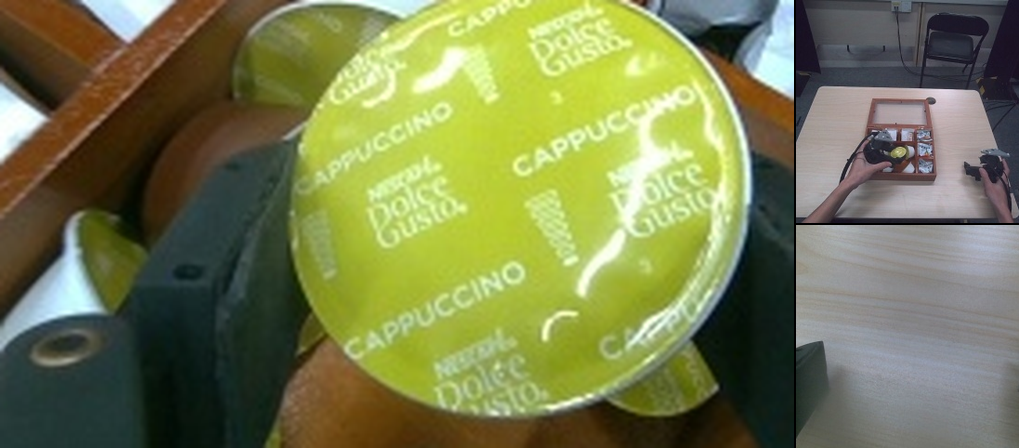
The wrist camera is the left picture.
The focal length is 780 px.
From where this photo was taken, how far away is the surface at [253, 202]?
86 mm
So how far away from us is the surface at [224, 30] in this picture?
146 mm
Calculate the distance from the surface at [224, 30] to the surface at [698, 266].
101 mm
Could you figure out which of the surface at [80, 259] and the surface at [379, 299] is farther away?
the surface at [80, 259]
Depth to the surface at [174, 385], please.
74 mm
